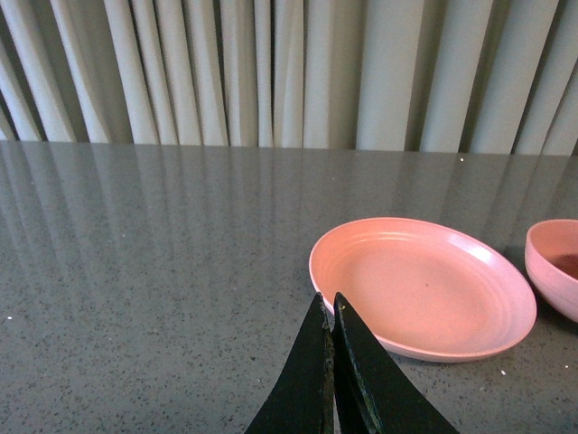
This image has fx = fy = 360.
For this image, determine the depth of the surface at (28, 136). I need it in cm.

73.6cm.

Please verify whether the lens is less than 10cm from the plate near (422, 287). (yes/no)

No.

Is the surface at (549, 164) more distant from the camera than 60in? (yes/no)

No.

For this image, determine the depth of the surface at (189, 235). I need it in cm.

43.0cm.

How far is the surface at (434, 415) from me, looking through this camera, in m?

0.061m.

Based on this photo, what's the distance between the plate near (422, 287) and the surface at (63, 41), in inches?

28.2in.

